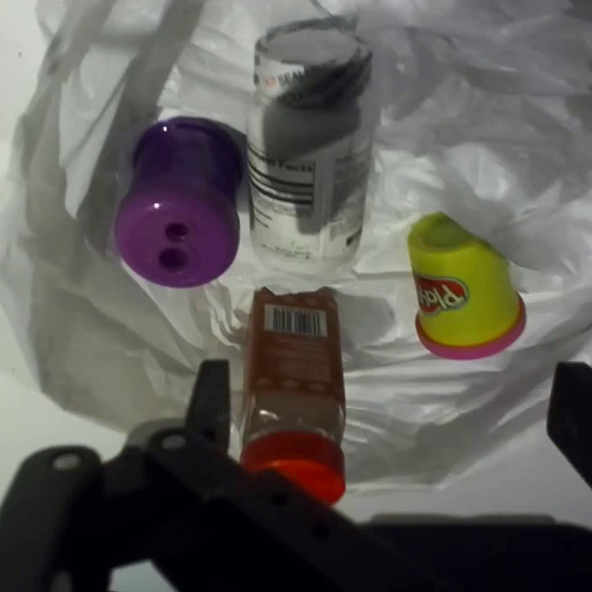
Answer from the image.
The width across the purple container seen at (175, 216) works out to 4.0 cm.
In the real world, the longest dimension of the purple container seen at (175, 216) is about 6.7 cm.
